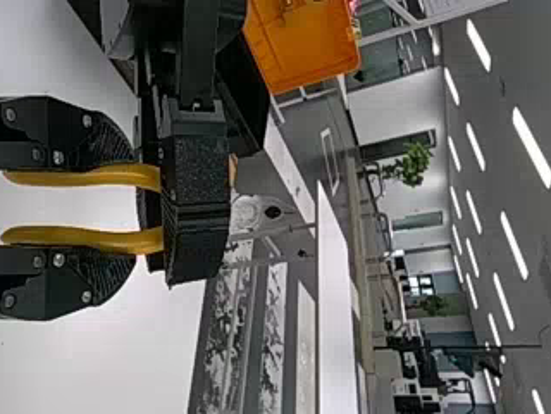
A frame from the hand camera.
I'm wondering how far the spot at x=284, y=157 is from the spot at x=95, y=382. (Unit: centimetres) My estimate is 386.0 cm.
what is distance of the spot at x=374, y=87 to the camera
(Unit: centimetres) I'd say 893.5 cm.
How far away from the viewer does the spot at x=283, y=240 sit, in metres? Maybe 3.487 m.
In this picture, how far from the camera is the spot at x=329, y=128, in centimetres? Maybe 766.3 cm.
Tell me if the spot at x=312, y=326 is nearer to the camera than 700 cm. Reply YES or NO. YES
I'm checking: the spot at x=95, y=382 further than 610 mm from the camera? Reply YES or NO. NO
